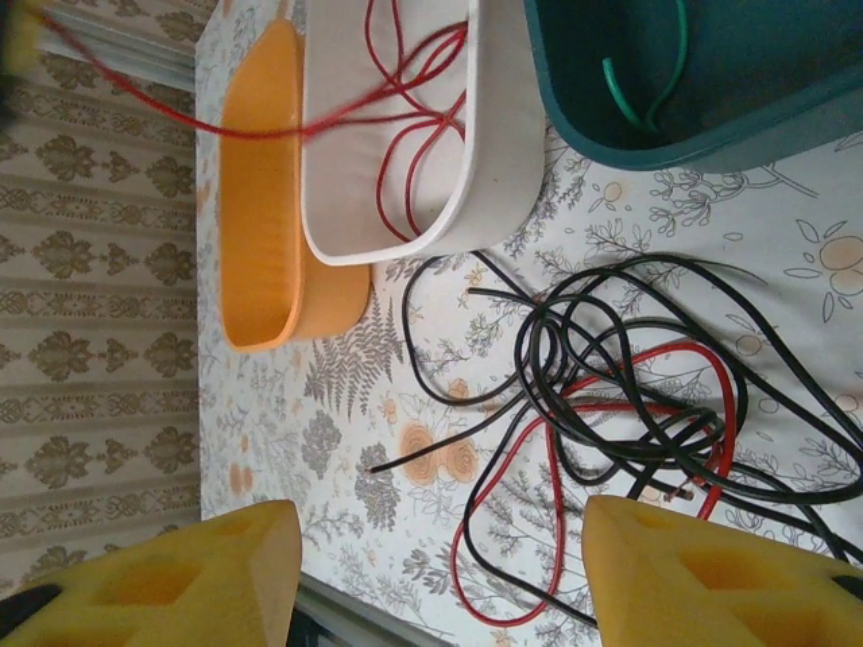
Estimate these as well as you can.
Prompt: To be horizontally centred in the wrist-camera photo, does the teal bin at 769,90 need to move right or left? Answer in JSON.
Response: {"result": "left"}

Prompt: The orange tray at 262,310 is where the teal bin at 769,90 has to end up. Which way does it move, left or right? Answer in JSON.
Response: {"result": "left"}

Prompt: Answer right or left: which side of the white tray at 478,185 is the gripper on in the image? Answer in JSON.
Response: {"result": "left"}

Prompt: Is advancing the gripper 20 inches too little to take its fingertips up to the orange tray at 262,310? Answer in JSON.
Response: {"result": false}

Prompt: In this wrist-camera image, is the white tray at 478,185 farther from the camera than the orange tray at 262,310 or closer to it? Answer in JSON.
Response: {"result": "closer"}

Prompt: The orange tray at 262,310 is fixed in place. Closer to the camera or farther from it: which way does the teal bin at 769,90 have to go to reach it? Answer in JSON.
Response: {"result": "farther"}

